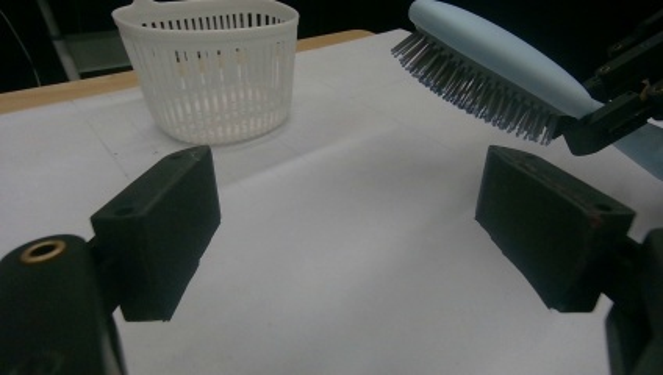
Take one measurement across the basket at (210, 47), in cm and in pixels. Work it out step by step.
Real span: about 12.1 cm
Edge pixels: (136, 71), (293, 71)
Span in pixels = 293 - 136 = 157 px
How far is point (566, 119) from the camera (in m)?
0.191
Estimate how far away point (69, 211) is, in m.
0.218
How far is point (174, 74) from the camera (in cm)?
24.2
